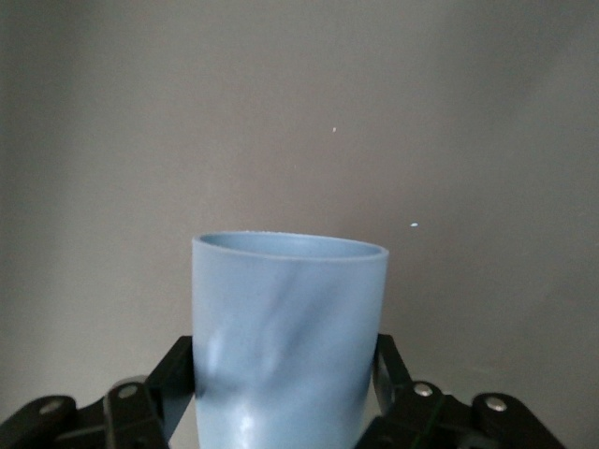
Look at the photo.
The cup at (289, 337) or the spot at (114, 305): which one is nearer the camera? cup at (289, 337)
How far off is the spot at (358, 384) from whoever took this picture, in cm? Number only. 15.2
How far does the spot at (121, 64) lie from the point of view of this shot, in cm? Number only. 40.5
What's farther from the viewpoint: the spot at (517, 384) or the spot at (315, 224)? spot at (517, 384)
